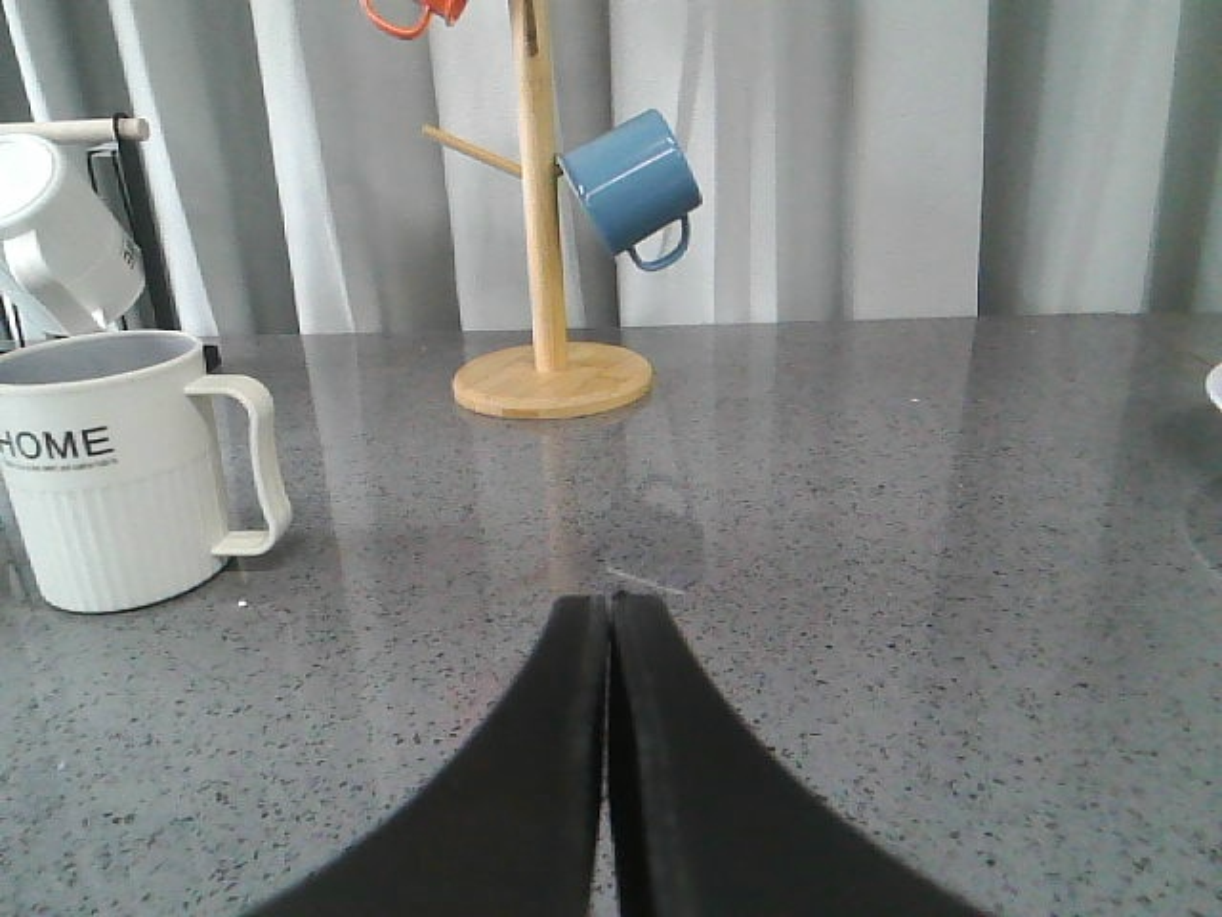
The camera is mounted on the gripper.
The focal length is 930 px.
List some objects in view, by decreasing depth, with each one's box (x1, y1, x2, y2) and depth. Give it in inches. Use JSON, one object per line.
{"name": "grey curtain", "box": [0, 0, 1222, 332], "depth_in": 27.5}
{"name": "wooden mug rack", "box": [424, 0, 653, 418], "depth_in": 23.6}
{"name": "blue mug", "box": [559, 109, 703, 271], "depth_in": 21.4}
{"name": "white mug", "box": [0, 134, 145, 334], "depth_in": 21.2}
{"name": "white mug", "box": [0, 331, 292, 613], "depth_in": 13.9}

